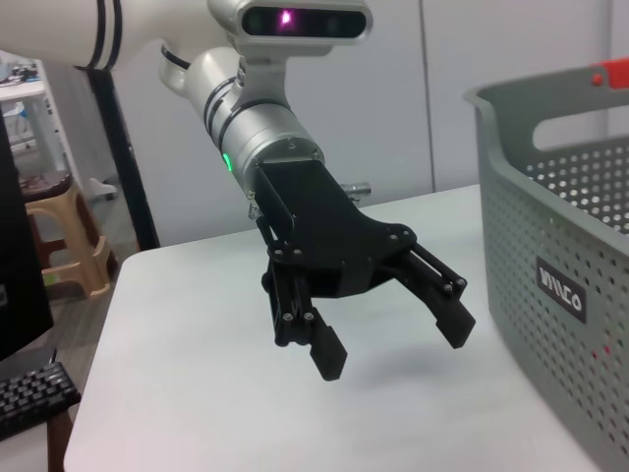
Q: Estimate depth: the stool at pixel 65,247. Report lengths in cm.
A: 233.4
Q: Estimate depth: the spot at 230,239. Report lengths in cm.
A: 76.5
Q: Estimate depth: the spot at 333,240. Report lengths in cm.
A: 35.2
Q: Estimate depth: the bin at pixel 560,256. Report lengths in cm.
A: 34.2
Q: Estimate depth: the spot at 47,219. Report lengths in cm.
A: 237.3
